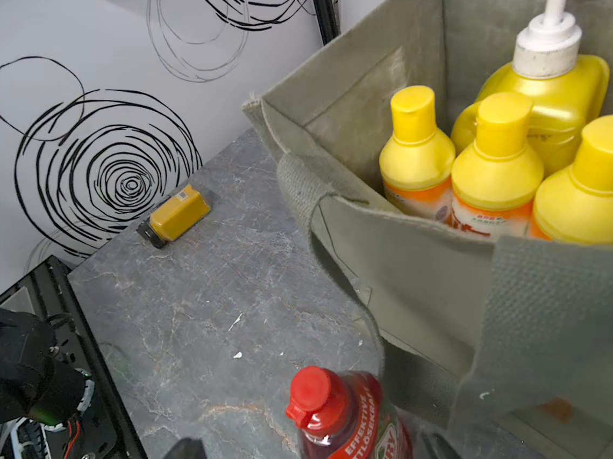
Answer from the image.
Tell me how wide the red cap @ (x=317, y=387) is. Just about 3.0 centimetres.
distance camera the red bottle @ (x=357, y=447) 19.2 centimetres, roughly.
